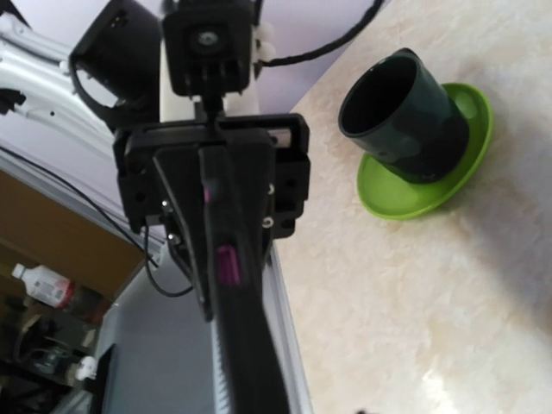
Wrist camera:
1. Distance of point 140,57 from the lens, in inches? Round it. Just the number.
10
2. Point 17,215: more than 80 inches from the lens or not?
no
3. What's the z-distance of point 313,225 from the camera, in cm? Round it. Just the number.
50
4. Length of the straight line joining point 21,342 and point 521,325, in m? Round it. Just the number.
3.47
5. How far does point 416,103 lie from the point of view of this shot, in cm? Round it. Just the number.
32
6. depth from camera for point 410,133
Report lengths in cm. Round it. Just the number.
33
